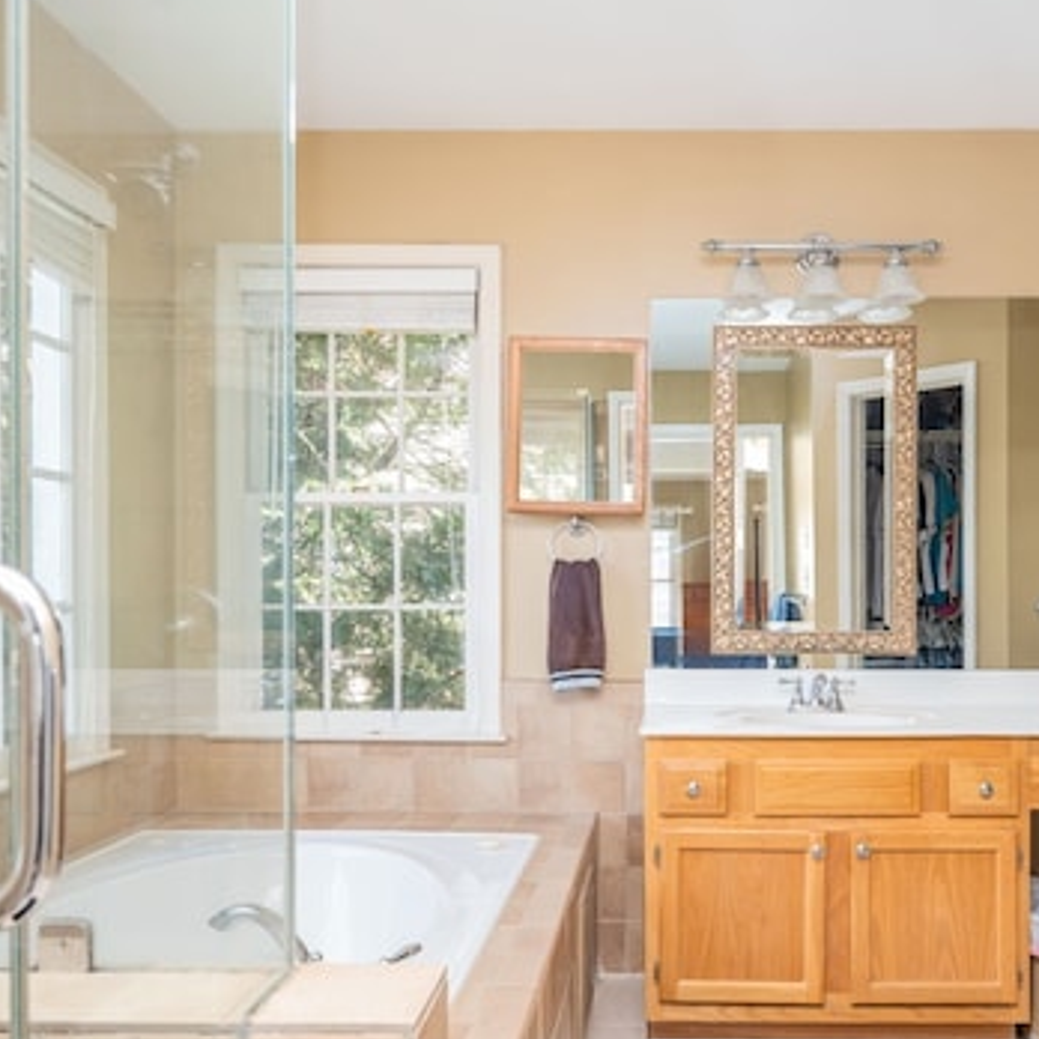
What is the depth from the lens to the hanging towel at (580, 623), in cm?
304.9
